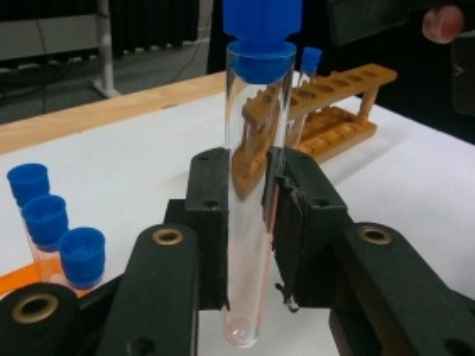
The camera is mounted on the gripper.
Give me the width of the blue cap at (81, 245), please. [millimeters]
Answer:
Somewhere near 14 millimeters.
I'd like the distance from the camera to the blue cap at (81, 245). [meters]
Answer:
It's roughly 0.13 meters from the lens.
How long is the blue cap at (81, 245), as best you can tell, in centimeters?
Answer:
2 centimeters, roughly.
